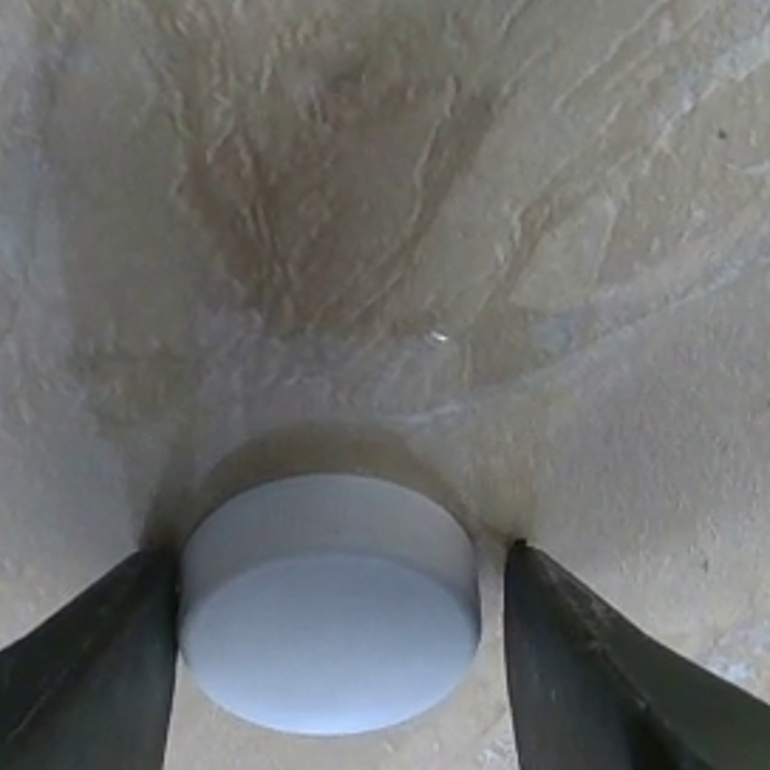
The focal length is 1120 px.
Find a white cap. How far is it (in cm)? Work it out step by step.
Location: (326, 598)
Opposite edges: (182, 604), (479, 604)
Span in pixels = 479 − 182 = 297 px
Real span ≈ 3.7 cm
Depth = focal length × real span ÷ span in pixels = 1120 × 3.7 ÷ 297 = 14.0 cm
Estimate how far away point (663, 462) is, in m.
0.140
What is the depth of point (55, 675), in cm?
9.6
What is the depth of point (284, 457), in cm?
13.7
